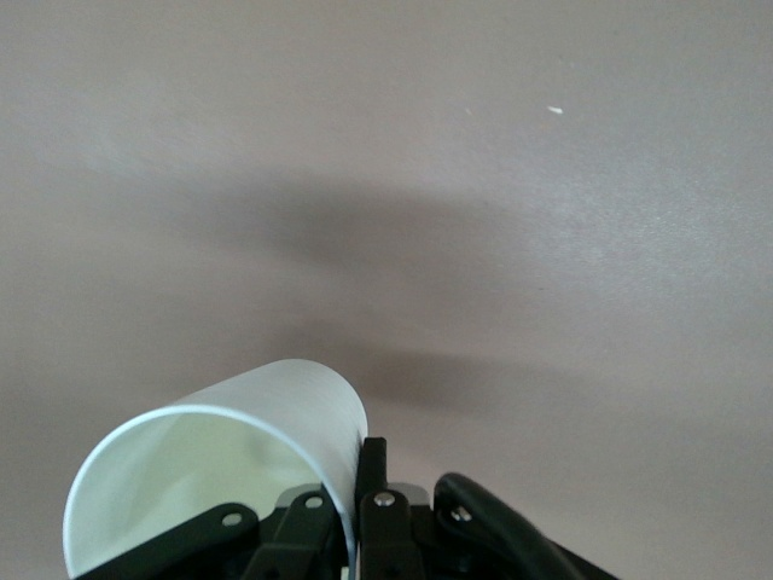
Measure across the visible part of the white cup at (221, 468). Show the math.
Real size ≈ 6.9 cm
Opposite edges: (80, 468), (355, 468)
Size in the image = 355 − 80 = 275 px
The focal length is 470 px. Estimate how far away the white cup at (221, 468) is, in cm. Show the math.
Depth = focal length × real size / size in the image = 470 × 6.9 / 275 = 11.8 cm
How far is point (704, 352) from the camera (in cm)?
21.4
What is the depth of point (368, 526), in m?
0.10
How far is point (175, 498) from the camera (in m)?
0.15
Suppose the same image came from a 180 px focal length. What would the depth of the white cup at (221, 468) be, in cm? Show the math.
Depth = focal length × real size / size in the image = 180 × 6.9 / 275 = 4.5 cm
